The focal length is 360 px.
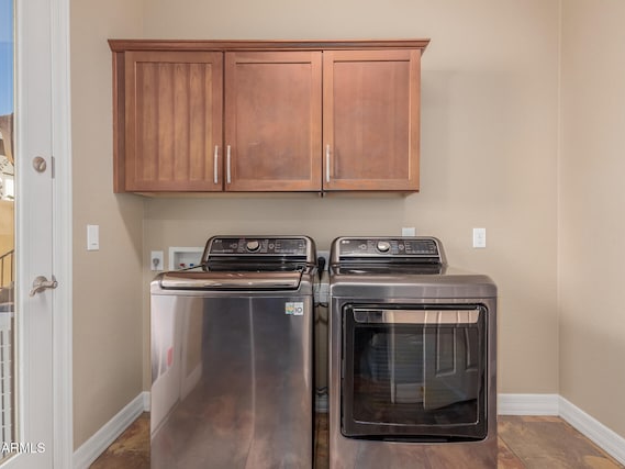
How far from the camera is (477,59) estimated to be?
7.27 ft

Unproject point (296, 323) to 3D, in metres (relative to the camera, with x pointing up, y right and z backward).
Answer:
(-0.38, -0.07, -1.51)

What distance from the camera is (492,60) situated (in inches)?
87.1

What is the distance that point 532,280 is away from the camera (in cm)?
222

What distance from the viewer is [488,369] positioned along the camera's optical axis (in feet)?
4.77

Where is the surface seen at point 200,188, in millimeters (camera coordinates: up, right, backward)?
(252, -611, -1959)

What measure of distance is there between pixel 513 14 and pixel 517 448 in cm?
253

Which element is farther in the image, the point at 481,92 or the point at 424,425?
the point at 481,92

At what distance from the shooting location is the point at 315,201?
2.28m

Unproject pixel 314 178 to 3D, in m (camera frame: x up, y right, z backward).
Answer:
(0.30, 0.01, -1.93)

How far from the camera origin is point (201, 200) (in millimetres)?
2300

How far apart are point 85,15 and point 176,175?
0.86m

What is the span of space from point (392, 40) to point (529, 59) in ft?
3.29

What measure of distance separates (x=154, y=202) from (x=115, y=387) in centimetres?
110

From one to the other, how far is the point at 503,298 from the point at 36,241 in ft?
8.17

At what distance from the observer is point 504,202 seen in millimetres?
2221

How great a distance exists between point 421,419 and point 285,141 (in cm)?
148

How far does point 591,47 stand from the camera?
1943 millimetres

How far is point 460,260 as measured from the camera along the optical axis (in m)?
2.24

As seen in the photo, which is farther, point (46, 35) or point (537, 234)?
point (537, 234)
